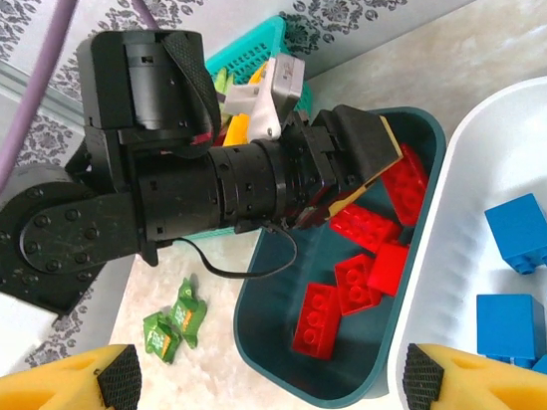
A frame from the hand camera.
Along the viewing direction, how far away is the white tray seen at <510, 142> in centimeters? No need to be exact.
31
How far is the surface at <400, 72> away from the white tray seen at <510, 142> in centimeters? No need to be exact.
17
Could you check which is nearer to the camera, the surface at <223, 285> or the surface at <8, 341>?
surface at <8, 341>
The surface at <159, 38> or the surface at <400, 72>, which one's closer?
surface at <159, 38>
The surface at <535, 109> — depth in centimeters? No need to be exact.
29
